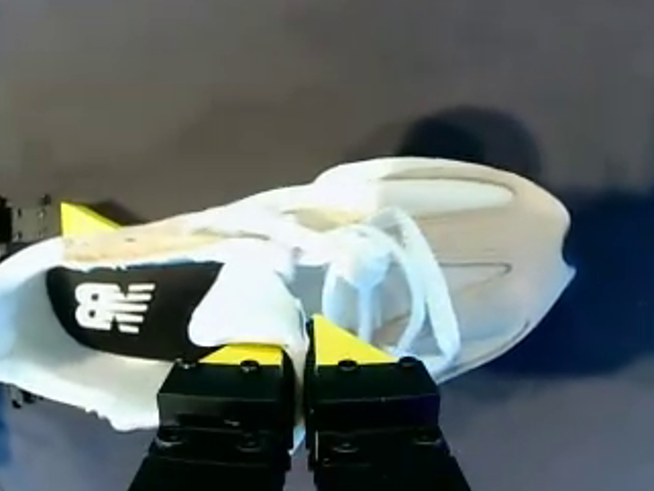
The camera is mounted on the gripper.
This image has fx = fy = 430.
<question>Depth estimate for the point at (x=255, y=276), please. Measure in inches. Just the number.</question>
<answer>4.9</answer>
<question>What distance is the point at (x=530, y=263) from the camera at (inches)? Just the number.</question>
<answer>5.6</answer>
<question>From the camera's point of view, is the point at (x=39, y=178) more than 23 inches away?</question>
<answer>No</answer>
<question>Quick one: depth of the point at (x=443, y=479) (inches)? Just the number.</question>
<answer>2.6</answer>
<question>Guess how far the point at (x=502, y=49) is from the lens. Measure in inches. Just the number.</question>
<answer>7.6</answer>
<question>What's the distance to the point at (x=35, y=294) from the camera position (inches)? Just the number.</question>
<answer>7.9</answer>
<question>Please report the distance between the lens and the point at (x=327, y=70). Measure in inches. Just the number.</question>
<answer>8.3</answer>
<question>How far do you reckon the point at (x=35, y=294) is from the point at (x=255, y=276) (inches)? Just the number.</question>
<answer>6.4</answer>
